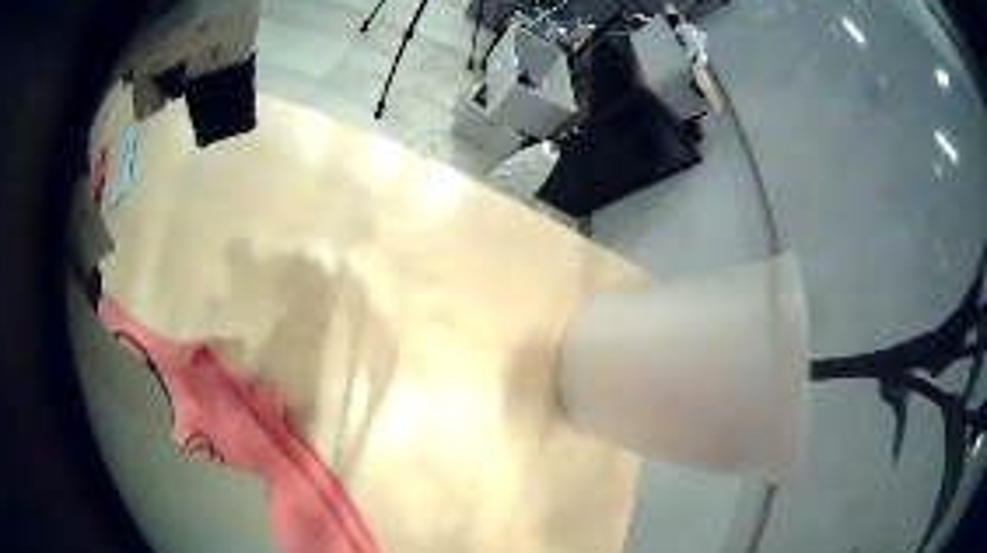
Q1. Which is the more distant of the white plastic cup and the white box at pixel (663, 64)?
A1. The white box

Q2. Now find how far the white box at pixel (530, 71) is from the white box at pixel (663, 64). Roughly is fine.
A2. About 70cm

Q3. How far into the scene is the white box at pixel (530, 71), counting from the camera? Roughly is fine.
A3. About 106cm

